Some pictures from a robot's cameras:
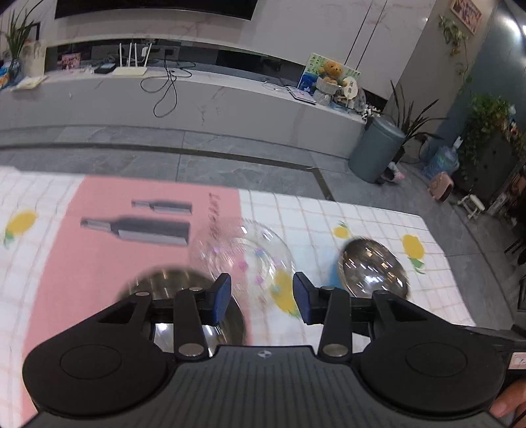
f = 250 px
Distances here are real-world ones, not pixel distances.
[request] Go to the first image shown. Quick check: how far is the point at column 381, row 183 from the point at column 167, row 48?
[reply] 63.9in
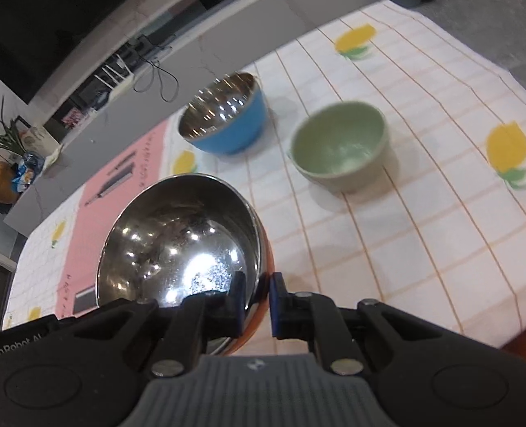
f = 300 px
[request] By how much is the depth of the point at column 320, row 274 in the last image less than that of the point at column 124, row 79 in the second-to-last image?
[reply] 27.9in
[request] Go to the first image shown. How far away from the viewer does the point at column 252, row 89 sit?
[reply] 49.1in
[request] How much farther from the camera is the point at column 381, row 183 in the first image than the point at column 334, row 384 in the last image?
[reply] 58.7in
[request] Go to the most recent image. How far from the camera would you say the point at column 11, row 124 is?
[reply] 60.8in
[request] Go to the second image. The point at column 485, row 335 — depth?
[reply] 6.6in
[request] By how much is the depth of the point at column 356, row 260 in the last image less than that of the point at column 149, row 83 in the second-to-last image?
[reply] 30.4in
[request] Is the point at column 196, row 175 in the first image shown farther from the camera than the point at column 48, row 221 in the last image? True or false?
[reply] true
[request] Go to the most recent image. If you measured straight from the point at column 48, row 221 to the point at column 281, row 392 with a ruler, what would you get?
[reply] 37.3in
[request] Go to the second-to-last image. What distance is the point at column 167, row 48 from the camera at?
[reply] 43.5in
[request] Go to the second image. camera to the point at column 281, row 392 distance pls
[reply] 2.0in
